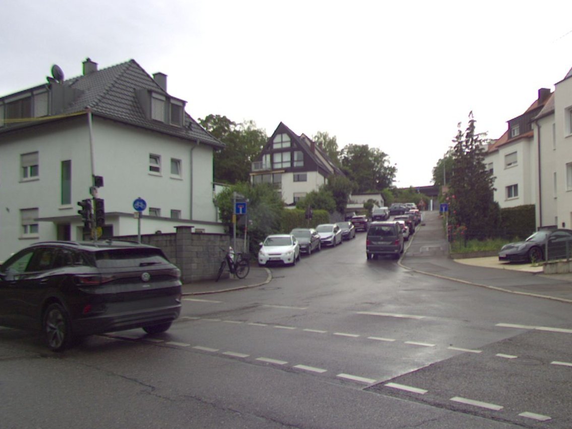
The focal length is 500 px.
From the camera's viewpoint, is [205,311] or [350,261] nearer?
[205,311]

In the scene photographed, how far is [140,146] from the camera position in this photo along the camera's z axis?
2823 centimetres

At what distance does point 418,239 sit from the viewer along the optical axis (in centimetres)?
3837

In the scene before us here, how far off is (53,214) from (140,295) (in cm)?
2293

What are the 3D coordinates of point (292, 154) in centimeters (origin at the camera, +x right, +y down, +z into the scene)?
(100, -790, 6993)

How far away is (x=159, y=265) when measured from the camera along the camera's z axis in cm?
730

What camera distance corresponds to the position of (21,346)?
8.47 m

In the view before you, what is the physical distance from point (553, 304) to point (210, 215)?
957 inches

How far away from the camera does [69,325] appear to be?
297 inches

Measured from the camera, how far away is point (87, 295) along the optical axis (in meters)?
7.14

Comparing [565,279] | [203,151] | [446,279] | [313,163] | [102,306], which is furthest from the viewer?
[313,163]

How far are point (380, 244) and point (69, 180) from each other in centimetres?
1657

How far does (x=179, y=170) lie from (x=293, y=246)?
8.98 metres

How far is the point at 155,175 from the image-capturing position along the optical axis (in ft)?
94.9

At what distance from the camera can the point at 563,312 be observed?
893 centimetres

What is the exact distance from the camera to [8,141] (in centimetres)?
3049

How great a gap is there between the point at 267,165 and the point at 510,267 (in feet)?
181

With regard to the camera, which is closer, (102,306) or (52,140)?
(102,306)

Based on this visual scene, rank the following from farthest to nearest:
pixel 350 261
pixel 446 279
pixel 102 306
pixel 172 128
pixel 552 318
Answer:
pixel 172 128, pixel 350 261, pixel 446 279, pixel 552 318, pixel 102 306

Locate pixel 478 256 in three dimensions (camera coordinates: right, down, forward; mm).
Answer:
(10220, 2138, 25636)

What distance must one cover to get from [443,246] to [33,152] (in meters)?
24.9

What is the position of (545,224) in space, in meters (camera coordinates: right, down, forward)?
(16.60, 0.57, 30.41)

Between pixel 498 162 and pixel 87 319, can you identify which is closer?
pixel 87 319
